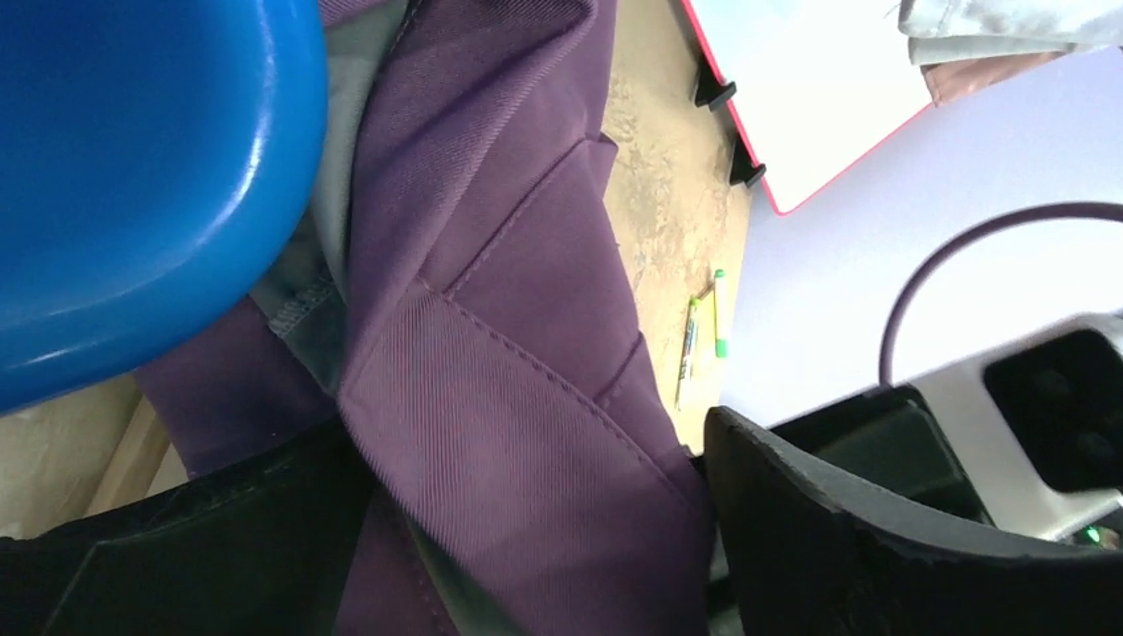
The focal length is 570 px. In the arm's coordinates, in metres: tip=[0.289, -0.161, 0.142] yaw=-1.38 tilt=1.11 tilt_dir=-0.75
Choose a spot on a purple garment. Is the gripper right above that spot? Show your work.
Purple garment: at (497, 400)
Going straight down, the gripper lands at: (540, 419)
Error right in the picture: about -0.029 m
Error up in the picture: about 0.019 m
Picture right, in the arm's axes = (cos(yaw), sin(yaw)) = (cos(-1.38), sin(-1.38)) = (0.190, -0.982)
Picture up, in the arm's axes = (-sin(yaw), cos(yaw)) = (0.982, 0.190)
Move = error right * picture right + error up * picture up = -0.029 * (0.190, -0.982) + 0.019 * (0.982, 0.190) = (0.013, 0.032) m
New position = tip + move = (0.289, -0.161) + (0.013, 0.032) = (0.302, -0.129) m
Distance to move = sqrt(0.013^2 + 0.032^2) = 0.035 m
Lined up (within 0.02 m)? 0.035 >= 0.02, so no
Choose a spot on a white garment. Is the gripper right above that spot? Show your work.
White garment: at (956, 29)
Going straight down, the gripper lands at: (540, 419)
Error right in the picture: about 0.199 m
Error up in the picture: about 0.120 m
Picture right, in the arm's axes = (cos(yaw), sin(yaw)) = (cos(-1.38), sin(-1.38)) = (0.190, -0.982)
Picture up, in the arm's axes = (-sin(yaw), cos(yaw)) = (0.982, 0.190)
Move = error right * picture right + error up * picture up = 0.199 * (0.190, -0.982) + 0.120 * (0.982, 0.190) = (0.156, -0.173) m
New position = tip + move = (0.289, -0.161) + (0.156, -0.173) = (0.445, -0.334) m
Distance to move = sqrt(0.156^2 + (-0.173)^2) = 0.233 m
Lined up (within 0.02 m)? 0.233 >= 0.02, so no
